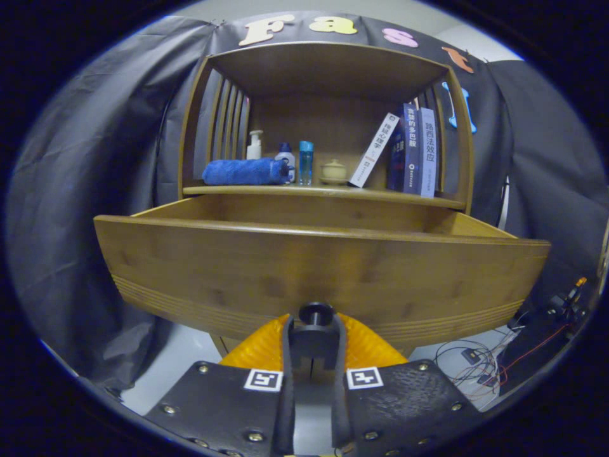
Q: Is point 437,324 farther from the camera than the bamboo cabinet at 322,114, or is it the other way around?
A: The bamboo cabinet at 322,114.
Q: From the camera's viewpoint, is point 372,380 closer in than point 470,148? True or false?
A: true
Q: depth from camera for point 169,188
A: Estimated at 0.65 m.
Q: What's the z-distance of point 364,346 from the camera?
A: About 0.10 m from the camera.
Q: What distance separates point 356,127 from the camera?
A: Maybe 0.60 m.
Q: Could you estimate how far point 432,244 is from the camera?
A: I'd say 0.13 m.
